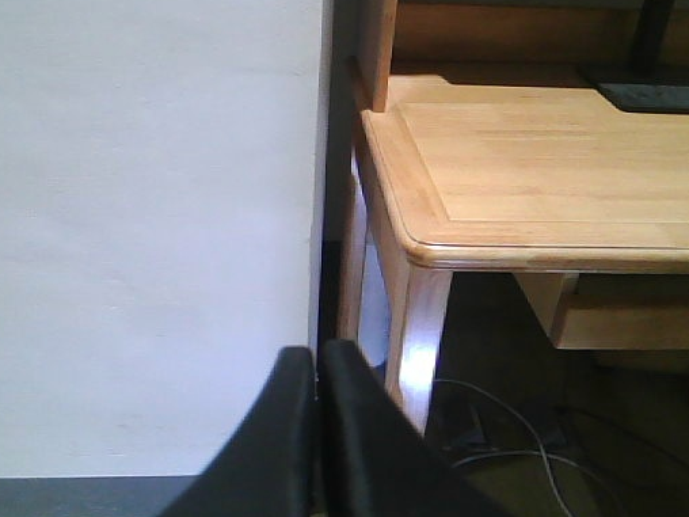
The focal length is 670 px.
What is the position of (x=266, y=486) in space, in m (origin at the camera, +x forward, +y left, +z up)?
(0.076, 0.009, -0.025)

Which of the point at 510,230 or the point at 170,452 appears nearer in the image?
the point at 510,230

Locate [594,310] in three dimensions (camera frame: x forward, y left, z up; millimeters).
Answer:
(602, -217, -44)

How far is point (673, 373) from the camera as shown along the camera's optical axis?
1567 mm

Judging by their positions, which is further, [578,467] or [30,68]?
[578,467]

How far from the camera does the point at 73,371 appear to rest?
944 millimetres

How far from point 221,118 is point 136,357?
0.379 meters

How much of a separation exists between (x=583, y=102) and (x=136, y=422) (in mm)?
767

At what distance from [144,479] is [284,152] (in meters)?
0.596

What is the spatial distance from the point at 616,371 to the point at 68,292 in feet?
3.947

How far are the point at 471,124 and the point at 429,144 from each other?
0.282ft

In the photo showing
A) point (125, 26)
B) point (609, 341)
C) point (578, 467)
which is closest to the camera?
point (609, 341)

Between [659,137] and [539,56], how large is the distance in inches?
11.20

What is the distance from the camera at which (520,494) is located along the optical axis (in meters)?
1.266

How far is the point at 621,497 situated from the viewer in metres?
1.281

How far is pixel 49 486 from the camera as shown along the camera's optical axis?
105.3 centimetres

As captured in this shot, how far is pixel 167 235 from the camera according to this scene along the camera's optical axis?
0.844 metres

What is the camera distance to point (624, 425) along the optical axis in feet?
4.686

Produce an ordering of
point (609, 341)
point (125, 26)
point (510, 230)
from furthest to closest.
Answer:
point (125, 26), point (609, 341), point (510, 230)

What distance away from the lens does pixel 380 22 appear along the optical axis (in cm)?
73.2

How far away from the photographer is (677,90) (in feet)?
2.921

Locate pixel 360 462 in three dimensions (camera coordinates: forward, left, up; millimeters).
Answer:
(82, -2, -24)

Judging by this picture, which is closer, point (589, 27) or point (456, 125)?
point (456, 125)
